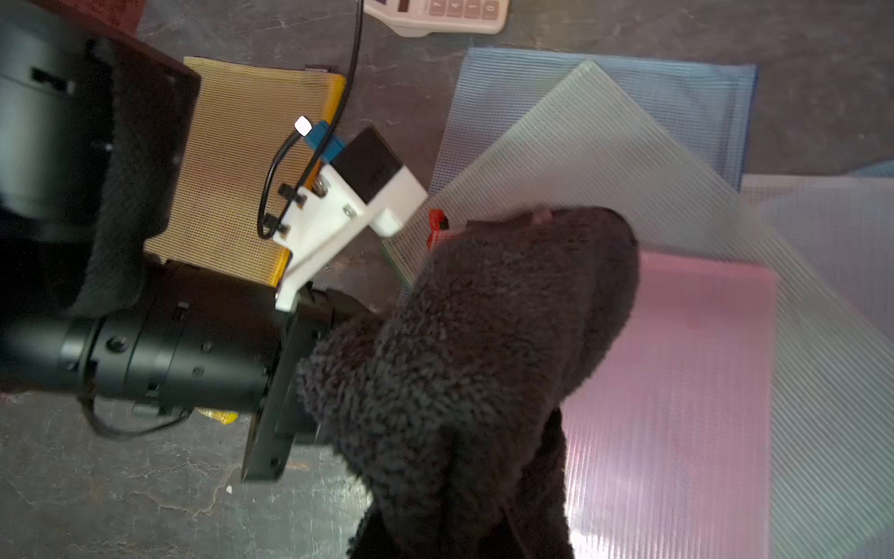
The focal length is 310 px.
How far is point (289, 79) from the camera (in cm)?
35.4
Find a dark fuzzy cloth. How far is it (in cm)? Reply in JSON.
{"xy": [448, 445], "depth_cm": 6.2}
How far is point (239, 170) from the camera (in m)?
0.348
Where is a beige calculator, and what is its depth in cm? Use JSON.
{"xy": [417, 18], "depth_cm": 30.6}
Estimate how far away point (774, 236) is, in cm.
22.4
